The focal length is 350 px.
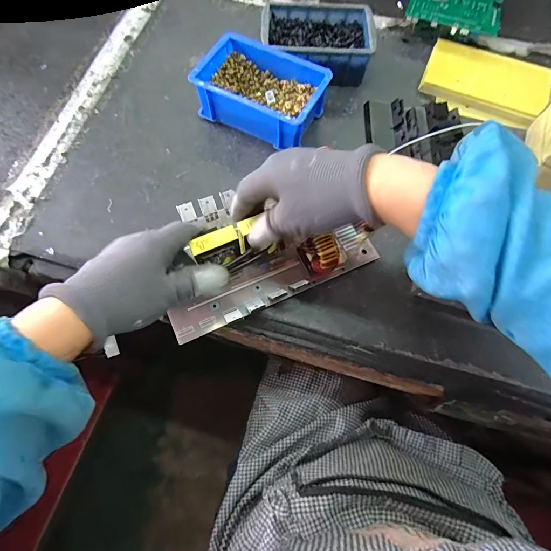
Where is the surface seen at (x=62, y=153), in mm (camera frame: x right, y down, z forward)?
(-265, -151, 435)

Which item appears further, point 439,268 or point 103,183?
point 103,183

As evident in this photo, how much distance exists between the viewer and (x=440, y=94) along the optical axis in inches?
19.49

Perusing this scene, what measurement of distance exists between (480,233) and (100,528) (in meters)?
1.11

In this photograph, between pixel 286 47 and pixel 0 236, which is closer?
pixel 0 236

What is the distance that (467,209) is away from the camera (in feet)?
0.65

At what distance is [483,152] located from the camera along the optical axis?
0.20 metres

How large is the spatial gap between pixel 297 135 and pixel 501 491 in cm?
50.2

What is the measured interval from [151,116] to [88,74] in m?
0.13

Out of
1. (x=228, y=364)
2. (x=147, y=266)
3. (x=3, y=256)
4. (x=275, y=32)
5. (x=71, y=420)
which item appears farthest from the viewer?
(x=228, y=364)

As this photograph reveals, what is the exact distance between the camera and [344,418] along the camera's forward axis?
1.500 feet

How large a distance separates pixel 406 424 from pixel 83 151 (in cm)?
57.2

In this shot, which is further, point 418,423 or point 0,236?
point 418,423

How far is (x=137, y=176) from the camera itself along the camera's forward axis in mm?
422

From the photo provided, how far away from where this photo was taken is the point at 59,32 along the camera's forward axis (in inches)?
20.63

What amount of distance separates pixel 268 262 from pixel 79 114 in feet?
1.10

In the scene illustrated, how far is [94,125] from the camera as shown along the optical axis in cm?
45.6

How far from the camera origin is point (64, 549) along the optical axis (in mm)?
822

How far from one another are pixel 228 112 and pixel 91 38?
281mm

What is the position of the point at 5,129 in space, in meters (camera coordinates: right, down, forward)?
(-0.351, -0.189, 0.454)

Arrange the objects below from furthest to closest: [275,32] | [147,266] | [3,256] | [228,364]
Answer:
[228,364] > [275,32] > [3,256] > [147,266]

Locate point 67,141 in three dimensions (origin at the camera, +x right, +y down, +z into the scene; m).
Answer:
(-0.265, -0.170, 0.444)

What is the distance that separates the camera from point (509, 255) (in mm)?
195
